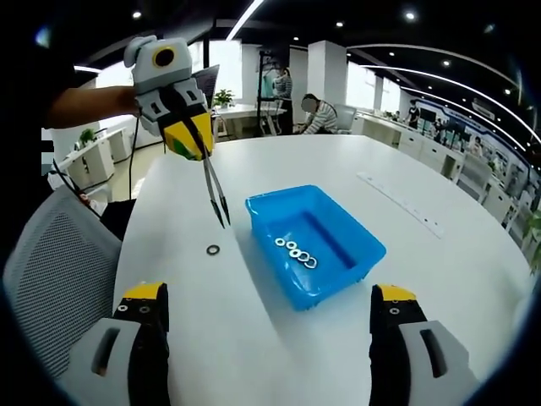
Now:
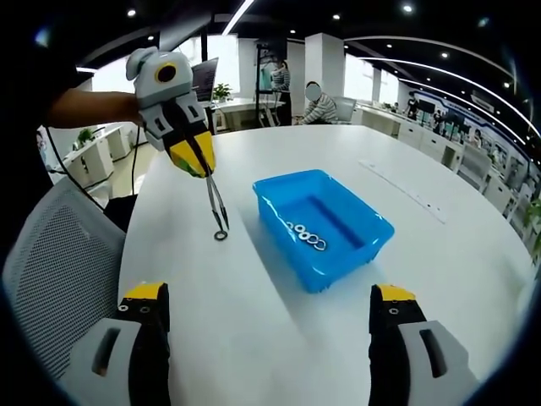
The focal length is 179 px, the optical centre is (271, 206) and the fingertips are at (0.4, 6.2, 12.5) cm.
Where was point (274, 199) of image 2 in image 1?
[267, 215]
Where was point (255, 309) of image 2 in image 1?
[244, 324]
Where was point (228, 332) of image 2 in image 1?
[218, 344]
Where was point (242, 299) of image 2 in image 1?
[231, 313]
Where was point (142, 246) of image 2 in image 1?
[138, 256]
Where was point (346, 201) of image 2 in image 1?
[339, 219]
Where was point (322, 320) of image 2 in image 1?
[311, 337]
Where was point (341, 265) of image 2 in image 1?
[331, 284]
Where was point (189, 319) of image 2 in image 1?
[183, 329]
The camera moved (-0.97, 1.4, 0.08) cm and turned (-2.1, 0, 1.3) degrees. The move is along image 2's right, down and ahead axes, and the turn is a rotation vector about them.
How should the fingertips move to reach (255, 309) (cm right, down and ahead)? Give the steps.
Match in image 1: (244, 324)
Lens distortion: too large to triangulate
Depth ≈ 16.0 cm
Right of the camera ≈ -1.6 cm
Down from the camera ≈ 10.4 cm
Offset = (right, down, depth) − fingertips = (-1.6, 10.4, 16.0) − (0.4, 6.2, 12.5) = (-2.0, 4.2, 3.5) cm
Is that point where the fingertips would close? no
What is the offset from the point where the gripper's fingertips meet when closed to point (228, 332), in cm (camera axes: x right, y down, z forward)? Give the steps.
Match in image 1: (218, 344)
Lens distortion: too large to triangulate
Depth ≈ 13.7 cm
Right of the camera ≈ -4.1 cm
Down from the camera ≈ 12.1 cm
Offset = (right, down, depth) − fingertips = (-4.1, 12.1, 13.7) − (0.4, 6.2, 12.5) = (-4.5, 5.9, 1.2) cm
Is that point where the fingertips would close? no
